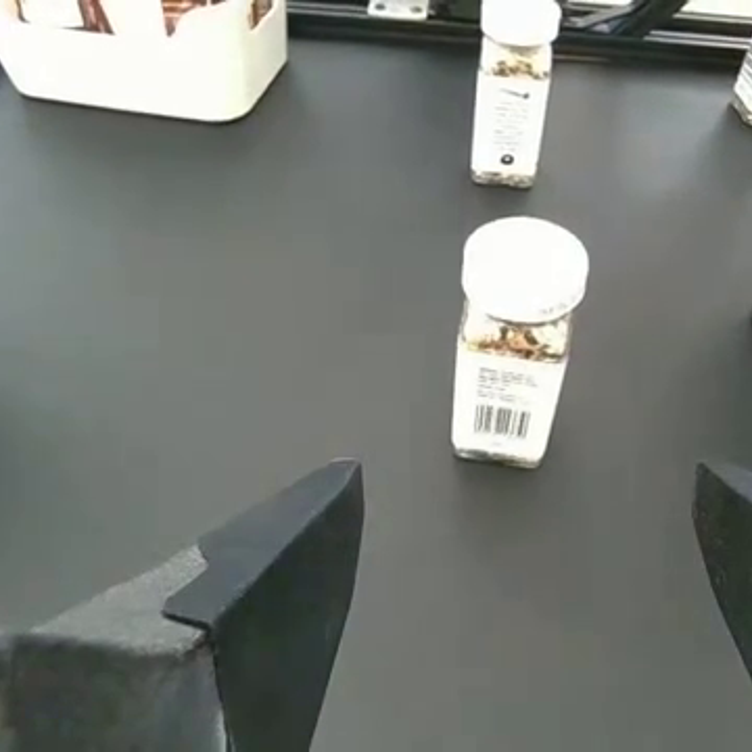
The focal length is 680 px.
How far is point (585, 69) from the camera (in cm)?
56.4
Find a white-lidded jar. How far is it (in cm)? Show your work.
Location: (527, 260)
Edge pixels: (460, 336), (569, 346)
Span in pixels = √((569 - 460)² + (346 - 336)²) = 109 px
Real span ≈ 4.0 cm
Distance from the camera = focal length · real span / span in pixels = 680 · 4.0 / 109 = 25.0 cm
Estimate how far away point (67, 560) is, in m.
0.27
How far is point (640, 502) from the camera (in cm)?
30.3
